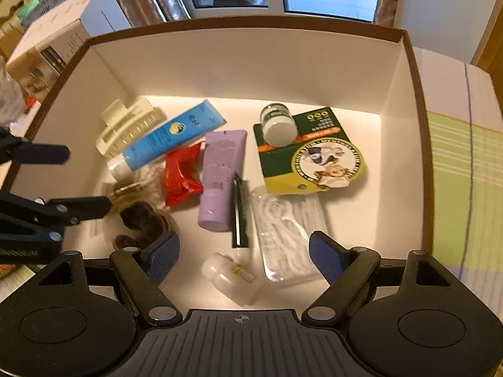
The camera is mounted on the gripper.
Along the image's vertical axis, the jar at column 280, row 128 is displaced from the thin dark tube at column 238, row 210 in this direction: up.
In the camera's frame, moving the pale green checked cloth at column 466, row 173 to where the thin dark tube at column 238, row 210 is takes 9.7 inches to the left, 1.2 inches down and 0.9 inches forward.
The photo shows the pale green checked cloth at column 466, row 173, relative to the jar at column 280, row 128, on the right.
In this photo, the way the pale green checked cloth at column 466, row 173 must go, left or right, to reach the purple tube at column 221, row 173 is left.
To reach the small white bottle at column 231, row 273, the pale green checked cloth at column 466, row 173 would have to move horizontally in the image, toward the left.
